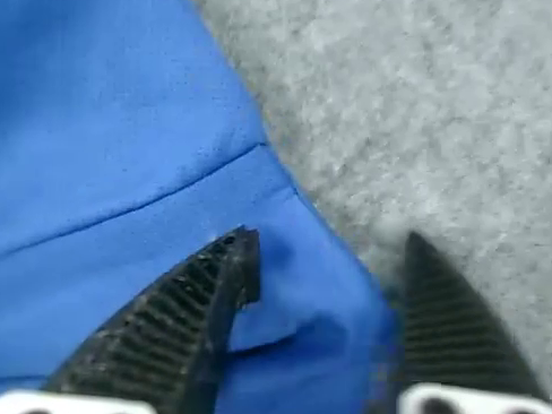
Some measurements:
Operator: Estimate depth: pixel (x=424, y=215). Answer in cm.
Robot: 14.9
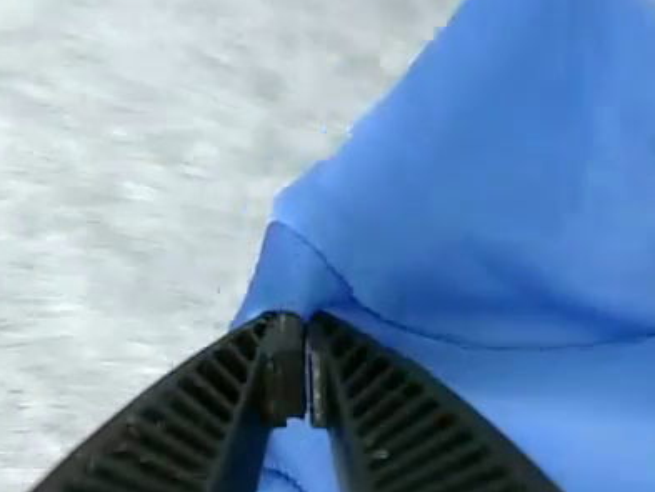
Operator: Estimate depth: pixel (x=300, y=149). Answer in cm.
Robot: 19.5
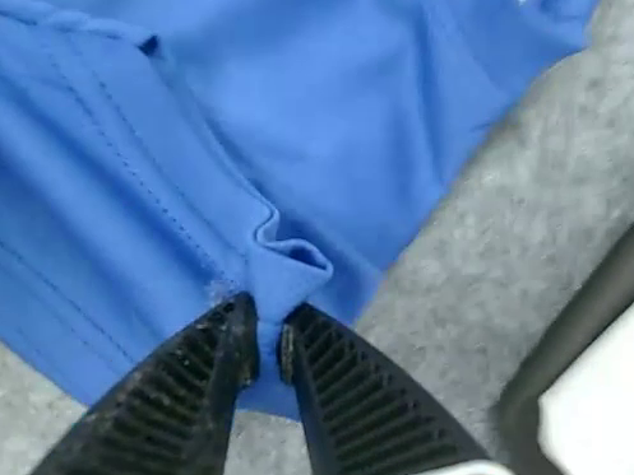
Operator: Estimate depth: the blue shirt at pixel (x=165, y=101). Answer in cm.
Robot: 14.4
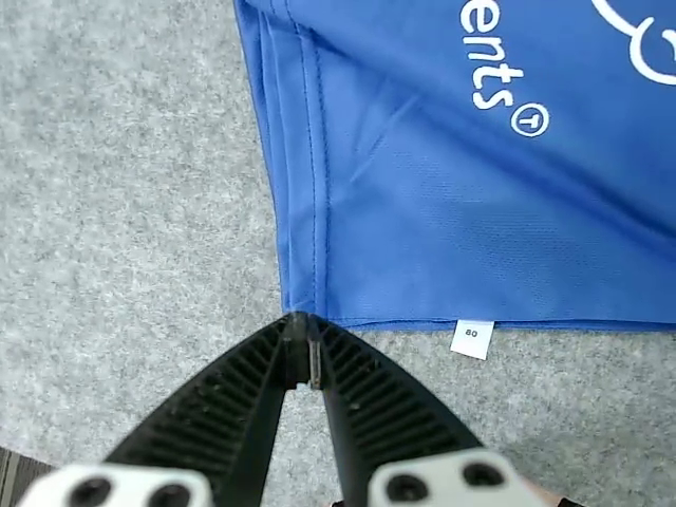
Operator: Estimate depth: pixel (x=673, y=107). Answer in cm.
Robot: 17.3
